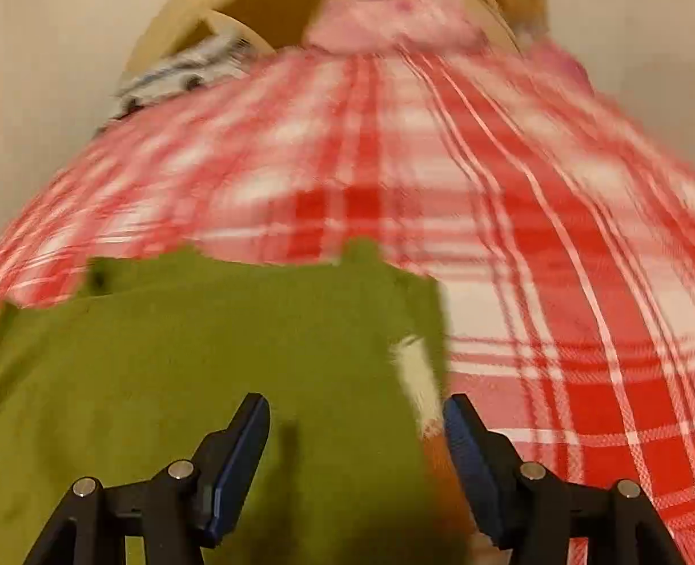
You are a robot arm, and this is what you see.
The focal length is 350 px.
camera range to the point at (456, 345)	0.175 m
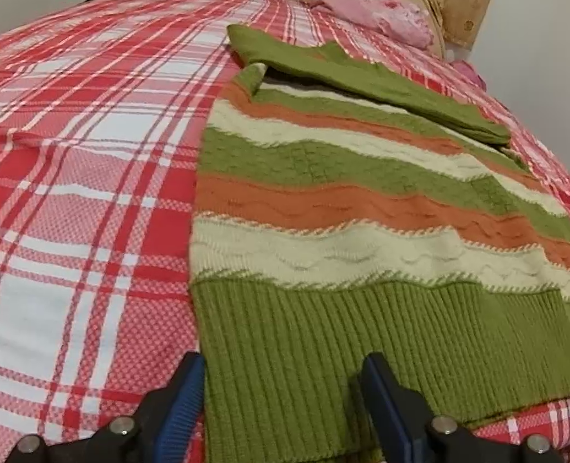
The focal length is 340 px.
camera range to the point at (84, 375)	0.100 m
